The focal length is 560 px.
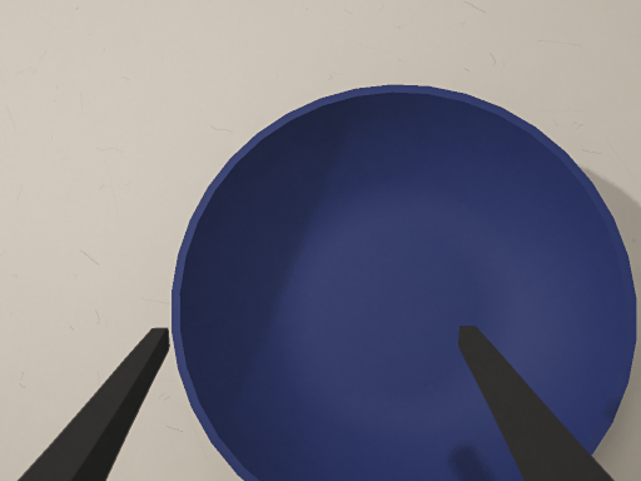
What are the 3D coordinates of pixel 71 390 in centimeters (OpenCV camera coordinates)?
(-9.6, 5.8, 21.8)

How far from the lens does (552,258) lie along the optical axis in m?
0.192

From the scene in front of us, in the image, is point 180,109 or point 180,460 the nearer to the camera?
point 180,460

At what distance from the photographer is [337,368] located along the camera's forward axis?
0.668ft

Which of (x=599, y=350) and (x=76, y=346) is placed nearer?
(x=599, y=350)

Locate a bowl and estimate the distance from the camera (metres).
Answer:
[384, 284], 0.208 metres

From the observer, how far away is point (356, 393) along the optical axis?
0.201m

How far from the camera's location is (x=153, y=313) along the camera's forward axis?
0.725ft

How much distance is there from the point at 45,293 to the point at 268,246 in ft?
0.314

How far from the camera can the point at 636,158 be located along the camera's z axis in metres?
0.212

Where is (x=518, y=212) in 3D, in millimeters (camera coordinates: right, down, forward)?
(70, -10, 199)

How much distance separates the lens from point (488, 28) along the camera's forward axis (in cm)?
23.1

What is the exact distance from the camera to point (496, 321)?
201 millimetres

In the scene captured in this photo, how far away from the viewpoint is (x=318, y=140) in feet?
0.671

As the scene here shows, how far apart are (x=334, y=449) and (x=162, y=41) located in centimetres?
18.4

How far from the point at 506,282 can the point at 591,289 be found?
0.029m

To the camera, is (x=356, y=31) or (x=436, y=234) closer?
(x=436, y=234)

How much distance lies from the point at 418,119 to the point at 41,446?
0.187 m
